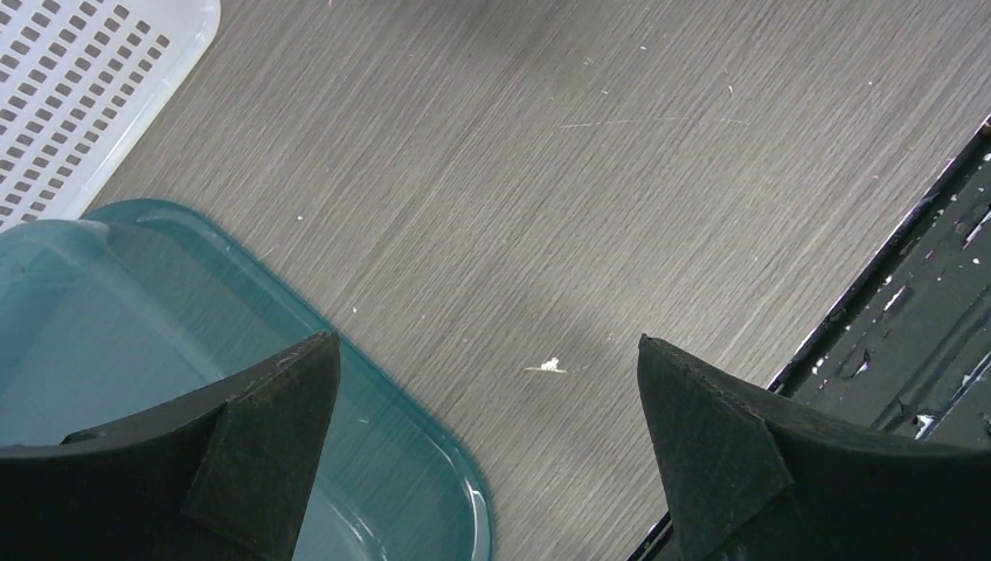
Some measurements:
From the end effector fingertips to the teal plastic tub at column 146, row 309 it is twenty-one centimetres.
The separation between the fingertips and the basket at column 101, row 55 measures thirty-five centimetres.
